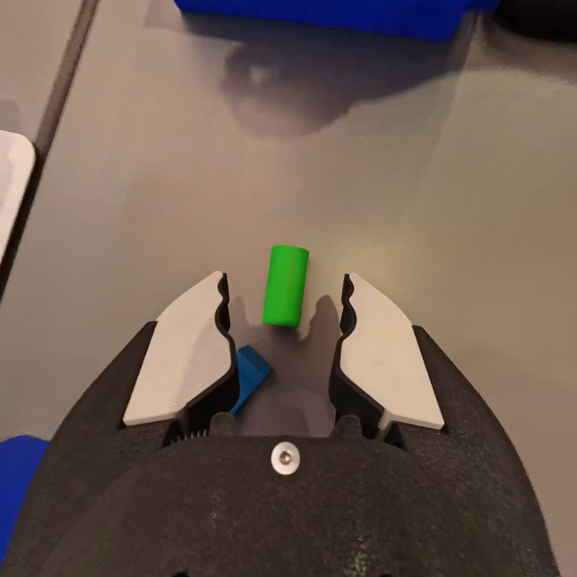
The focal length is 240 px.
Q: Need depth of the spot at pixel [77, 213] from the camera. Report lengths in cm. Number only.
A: 24.4
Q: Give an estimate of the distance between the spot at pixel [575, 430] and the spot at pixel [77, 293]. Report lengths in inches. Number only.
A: 17.0
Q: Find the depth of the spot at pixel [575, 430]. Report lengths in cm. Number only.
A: 17.7
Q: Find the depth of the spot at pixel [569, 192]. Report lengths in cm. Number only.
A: 18.9
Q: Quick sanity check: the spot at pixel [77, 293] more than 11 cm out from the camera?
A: Yep
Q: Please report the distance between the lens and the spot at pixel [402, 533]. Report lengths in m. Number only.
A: 0.040
